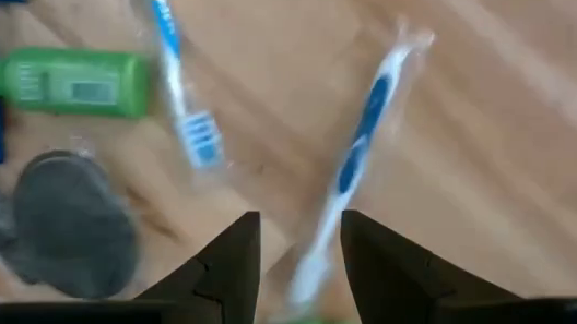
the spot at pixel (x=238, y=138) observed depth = 21.9 cm
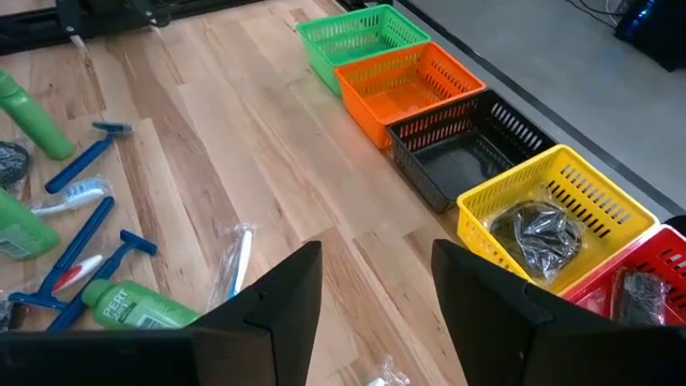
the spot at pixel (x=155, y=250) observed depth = 32.6 cm
